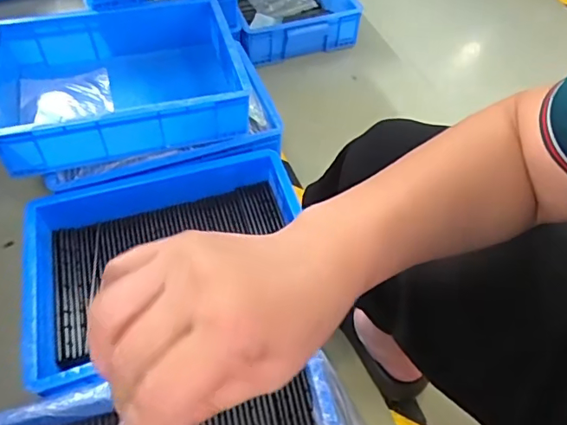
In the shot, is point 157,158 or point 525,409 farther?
point 157,158

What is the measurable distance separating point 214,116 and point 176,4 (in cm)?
31.8

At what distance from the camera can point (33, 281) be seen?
796 millimetres

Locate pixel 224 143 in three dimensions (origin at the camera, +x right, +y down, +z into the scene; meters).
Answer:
(-0.104, -0.126, 0.919)

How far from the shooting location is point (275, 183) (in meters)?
0.912

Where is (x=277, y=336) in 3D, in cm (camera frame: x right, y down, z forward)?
(-0.2, 5.3, 23.0)

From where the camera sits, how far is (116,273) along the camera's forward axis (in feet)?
0.834

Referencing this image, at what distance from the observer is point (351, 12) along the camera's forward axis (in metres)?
1.219

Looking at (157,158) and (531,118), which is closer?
(531,118)

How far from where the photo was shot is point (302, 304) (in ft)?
0.792

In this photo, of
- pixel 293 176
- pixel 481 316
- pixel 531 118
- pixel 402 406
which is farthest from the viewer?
pixel 293 176

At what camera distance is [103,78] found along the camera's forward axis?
1.036 m

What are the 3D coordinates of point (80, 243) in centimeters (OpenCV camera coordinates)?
(-33.1, 4.8, 88.4)

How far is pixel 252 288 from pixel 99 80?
925 millimetres

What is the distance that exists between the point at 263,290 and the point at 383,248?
0.282 feet

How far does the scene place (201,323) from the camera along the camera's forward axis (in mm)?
222

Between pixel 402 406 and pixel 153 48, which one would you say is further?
pixel 153 48

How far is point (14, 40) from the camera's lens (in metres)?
0.980

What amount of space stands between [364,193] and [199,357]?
0.145 meters

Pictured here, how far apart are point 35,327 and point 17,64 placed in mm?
538

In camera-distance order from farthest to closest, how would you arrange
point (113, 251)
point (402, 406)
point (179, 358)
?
point (113, 251), point (402, 406), point (179, 358)

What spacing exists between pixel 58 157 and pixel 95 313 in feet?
2.291

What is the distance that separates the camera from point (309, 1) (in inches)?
54.42
